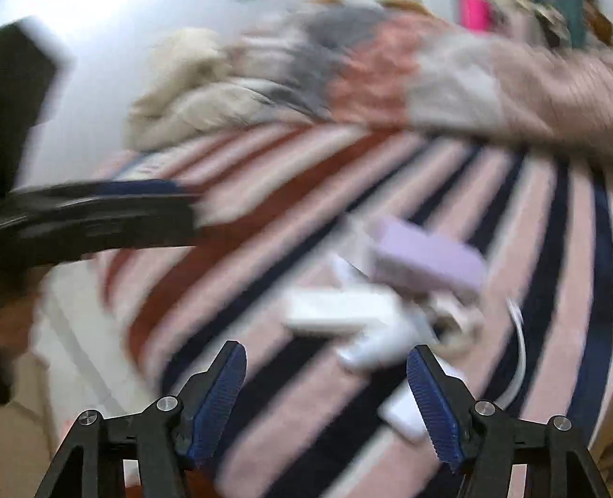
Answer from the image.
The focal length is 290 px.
Input: Estimate the true distance between the spot at (x=364, y=161) and the spot at (x=428, y=463).
Output: 363 mm
Input: Tell me how far it is between the spot at (x=455, y=433) and the spot at (x=309, y=128).
Output: 548 mm
Input: Which of the spot at (x=364, y=161) and the spot at (x=455, y=433) is at the greater distance from the camera?
Output: the spot at (x=364, y=161)
Input: What is the Euclidean distance between the spot at (x=130, y=81) and the spot at (x=263, y=186)?
Output: 1444 mm
Input: Is it the spot at (x=309, y=128) or the spot at (x=406, y=102) that's closer to the camera?
Output: the spot at (x=406, y=102)
Input: Given 900 mm, is the spot at (x=263, y=186) nearer the camera than that? (Y/N)
Output: Y
Input: Quick one: depth of the spot at (x=428, y=463)?
Output: 125 mm
